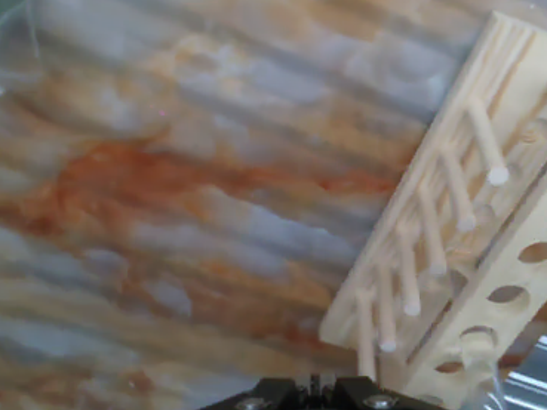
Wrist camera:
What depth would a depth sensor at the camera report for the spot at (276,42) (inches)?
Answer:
13.2 inches
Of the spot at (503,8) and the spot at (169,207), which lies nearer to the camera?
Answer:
The spot at (503,8)
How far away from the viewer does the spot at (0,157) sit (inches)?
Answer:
15.3 inches
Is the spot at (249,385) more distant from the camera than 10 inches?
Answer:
Yep
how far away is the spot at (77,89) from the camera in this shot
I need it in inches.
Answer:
14.2 inches
